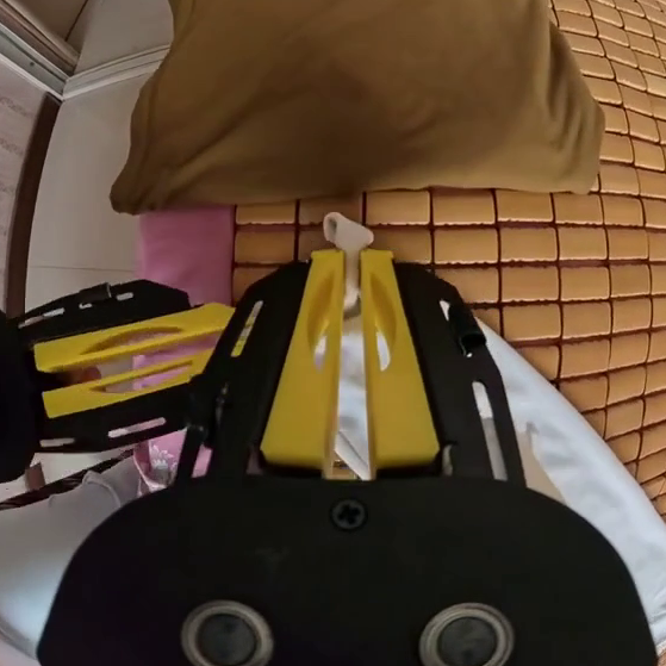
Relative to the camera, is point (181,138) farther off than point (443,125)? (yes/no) Yes
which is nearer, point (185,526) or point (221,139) point (185,526)
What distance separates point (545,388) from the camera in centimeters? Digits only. 17.4
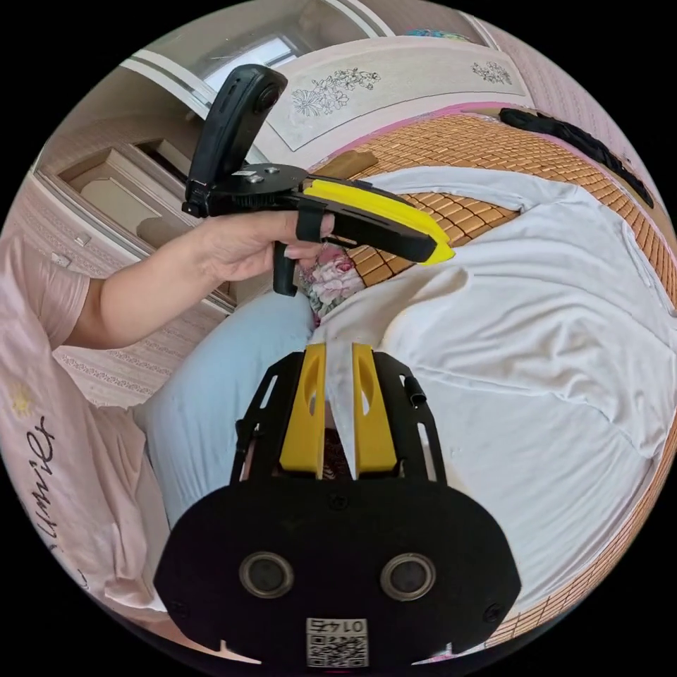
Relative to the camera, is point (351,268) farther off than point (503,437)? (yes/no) Yes
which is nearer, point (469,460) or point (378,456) point (378,456)
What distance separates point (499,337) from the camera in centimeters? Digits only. 14.2
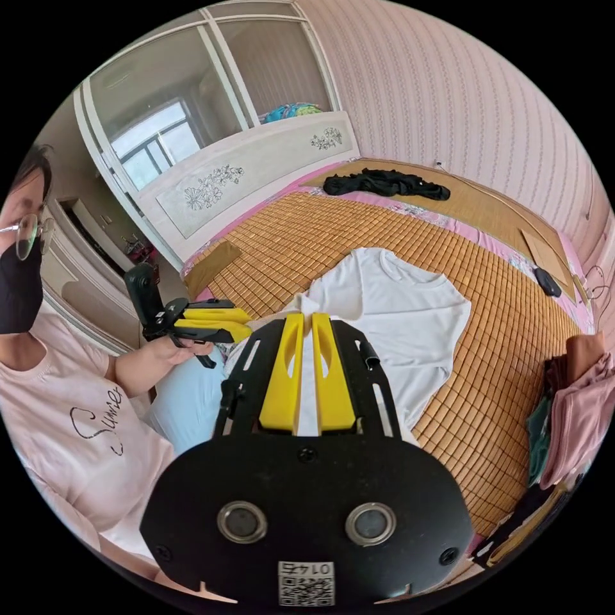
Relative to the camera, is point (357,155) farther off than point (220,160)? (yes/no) Yes
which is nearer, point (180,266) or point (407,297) point (407,297)
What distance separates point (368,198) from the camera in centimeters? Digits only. 80.4
